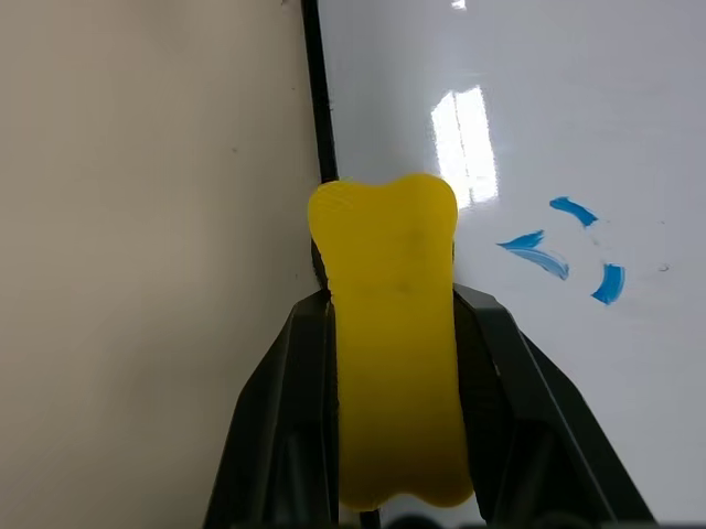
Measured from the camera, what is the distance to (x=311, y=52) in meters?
0.113

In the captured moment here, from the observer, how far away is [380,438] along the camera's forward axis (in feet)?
0.250

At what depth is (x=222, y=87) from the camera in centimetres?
11.1

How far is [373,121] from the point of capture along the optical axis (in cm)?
10.9

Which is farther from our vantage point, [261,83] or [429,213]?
[261,83]

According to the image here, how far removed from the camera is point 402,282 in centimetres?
8.3

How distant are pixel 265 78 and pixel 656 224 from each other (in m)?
0.103

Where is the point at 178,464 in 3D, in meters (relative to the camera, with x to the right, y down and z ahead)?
(-0.036, 0.042, 0.091)

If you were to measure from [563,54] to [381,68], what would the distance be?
0.044m

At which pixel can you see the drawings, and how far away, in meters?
[534,254], 0.101 meters

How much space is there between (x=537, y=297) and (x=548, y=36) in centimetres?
6.4

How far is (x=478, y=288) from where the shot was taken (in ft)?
0.334

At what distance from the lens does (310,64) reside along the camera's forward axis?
0.113 metres

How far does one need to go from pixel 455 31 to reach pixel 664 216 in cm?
6.7

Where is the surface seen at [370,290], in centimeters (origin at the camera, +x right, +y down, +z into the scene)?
(0.4, 0.5, 8.3)

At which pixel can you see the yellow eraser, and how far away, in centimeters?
(392, 332), 8.0 centimeters

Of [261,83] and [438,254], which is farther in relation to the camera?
[261,83]

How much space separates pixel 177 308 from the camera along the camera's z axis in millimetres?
99
